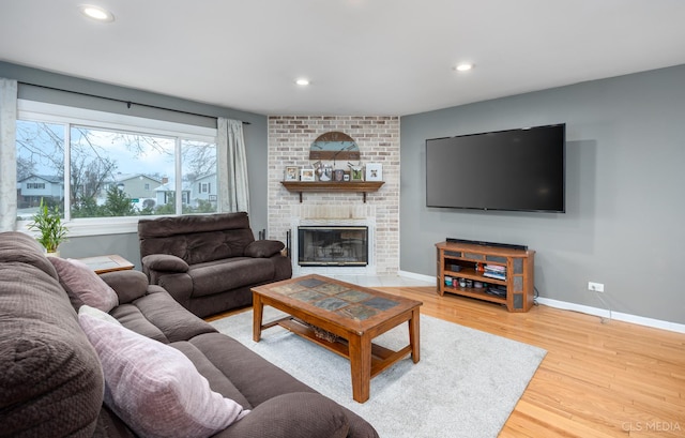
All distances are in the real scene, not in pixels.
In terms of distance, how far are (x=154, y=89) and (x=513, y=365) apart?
4367mm

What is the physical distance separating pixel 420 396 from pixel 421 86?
2.96 metres

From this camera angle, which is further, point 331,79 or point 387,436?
point 331,79

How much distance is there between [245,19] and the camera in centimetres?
223

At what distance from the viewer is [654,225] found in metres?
3.09

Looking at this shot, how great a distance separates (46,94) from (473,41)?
153 inches

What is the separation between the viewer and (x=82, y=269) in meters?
2.05

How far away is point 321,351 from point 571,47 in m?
3.09

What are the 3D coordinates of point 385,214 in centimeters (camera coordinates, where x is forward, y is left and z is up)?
(505, -66, 6)

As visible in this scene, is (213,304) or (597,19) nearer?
(597,19)

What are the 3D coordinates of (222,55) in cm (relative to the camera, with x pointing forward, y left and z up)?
(279, 101, 137)

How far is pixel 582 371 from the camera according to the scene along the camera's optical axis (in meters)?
2.35

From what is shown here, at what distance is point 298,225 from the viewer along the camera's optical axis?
16.5ft

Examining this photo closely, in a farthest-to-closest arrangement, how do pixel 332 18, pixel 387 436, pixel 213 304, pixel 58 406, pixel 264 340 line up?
pixel 213 304
pixel 264 340
pixel 332 18
pixel 387 436
pixel 58 406

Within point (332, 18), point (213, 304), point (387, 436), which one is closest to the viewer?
point (387, 436)

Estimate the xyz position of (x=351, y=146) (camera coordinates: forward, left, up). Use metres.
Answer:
(4.96, -0.14, 1.09)

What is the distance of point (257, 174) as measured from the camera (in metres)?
4.95

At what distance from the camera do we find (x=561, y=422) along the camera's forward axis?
1.83m

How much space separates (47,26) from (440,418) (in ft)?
11.8

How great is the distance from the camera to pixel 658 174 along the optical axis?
305 centimetres

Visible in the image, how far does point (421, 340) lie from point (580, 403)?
44.1 inches

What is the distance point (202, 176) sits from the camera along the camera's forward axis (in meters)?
4.51

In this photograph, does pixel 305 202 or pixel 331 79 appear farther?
pixel 305 202
